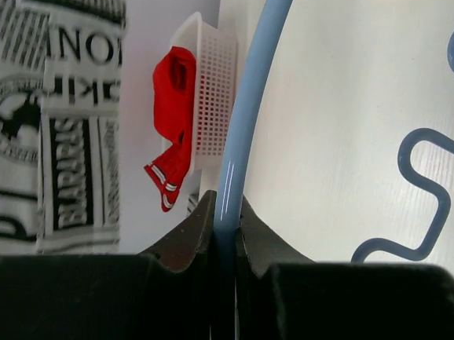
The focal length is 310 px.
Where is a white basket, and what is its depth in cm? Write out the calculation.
Position in the image: (214, 49)
Opposite edges: (200, 13), (219, 163)
Apparent size = sqrt((219 - 200)**2 + (163 - 13)**2) = 151 px
Actual size ~ 30.9 cm
Depth = focal length * actual size / apparent size = 310 * 30.9 / 151 = 63.4 cm
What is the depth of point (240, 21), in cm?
67.7
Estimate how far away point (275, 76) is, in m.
0.545
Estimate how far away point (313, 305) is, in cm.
3.2
